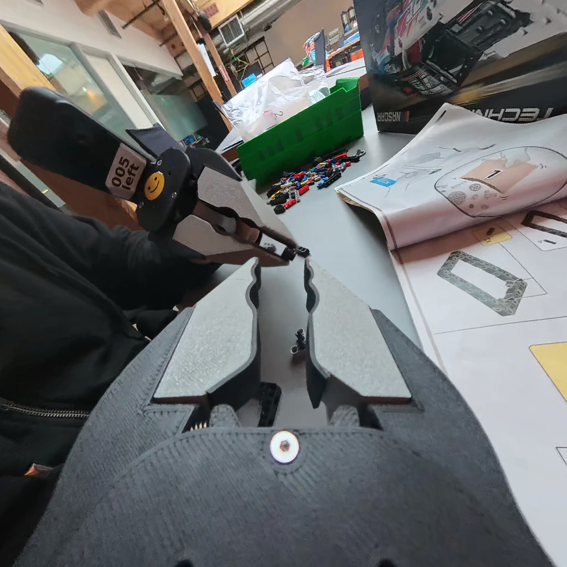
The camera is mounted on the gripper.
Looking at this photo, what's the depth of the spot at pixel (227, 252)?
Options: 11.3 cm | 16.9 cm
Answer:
16.9 cm
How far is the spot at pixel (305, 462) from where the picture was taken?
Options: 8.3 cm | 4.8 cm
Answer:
4.8 cm
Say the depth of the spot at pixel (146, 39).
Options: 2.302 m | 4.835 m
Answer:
4.835 m
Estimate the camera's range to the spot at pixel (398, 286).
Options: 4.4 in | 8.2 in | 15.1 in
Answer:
8.2 in
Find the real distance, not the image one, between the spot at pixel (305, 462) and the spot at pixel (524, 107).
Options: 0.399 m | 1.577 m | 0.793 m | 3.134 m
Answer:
0.399 m
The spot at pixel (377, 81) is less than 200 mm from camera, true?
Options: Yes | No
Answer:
No
